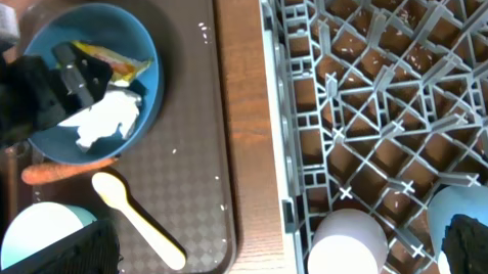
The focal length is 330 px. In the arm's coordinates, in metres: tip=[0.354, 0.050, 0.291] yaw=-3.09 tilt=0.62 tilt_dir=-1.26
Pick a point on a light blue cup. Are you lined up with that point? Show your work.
Light blue cup: at (49, 221)
Where the gripper would land if lowered straight down: (322, 196)
Offset right in the image ≈ -0.336 m
Offset up in the image ≈ -0.034 m
Image right, in the arm's axes = (cos(yaw), sin(yaw)) = (cos(-3.09), sin(-3.09)) = (-0.999, -0.052)
Image up, in the arm's axes = (-sin(yaw), cos(yaw)) = (0.052, -0.999)
Move = offset right * image right + offset up * image up = -0.336 * (-0.999, -0.052) + (-0.034) * (0.052, -0.999) = (0.334, 0.051) m
Goal = tip + move = (0.354, 0.050) + (0.334, 0.051) = (0.688, 0.101) m
Length of the move = sqrt(0.334^2 + 0.051^2) = 0.338 m
Lined up (within 0.02 m)? 0.338 >= 0.02, so no
